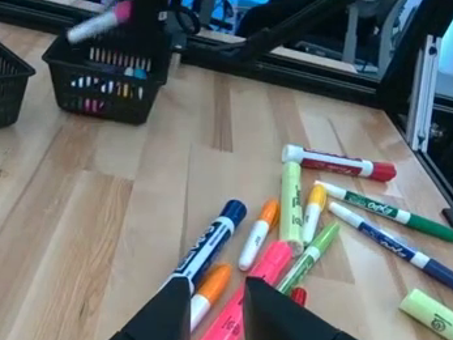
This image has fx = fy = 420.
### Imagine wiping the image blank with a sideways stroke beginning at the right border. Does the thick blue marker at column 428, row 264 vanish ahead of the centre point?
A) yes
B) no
A

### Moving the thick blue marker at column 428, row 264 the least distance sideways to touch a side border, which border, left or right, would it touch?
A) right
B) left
A

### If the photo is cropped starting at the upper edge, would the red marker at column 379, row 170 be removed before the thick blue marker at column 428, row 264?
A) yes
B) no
A

